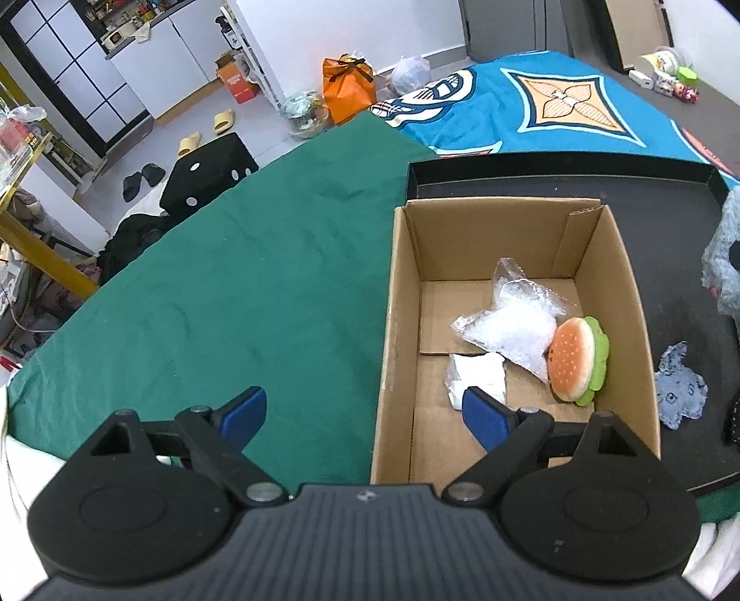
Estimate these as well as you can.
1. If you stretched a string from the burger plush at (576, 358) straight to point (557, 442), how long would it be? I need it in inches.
5.6
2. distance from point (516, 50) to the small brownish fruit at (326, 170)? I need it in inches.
small brownish fruit not visible
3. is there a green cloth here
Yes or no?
yes
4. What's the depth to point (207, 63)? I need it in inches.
68.1
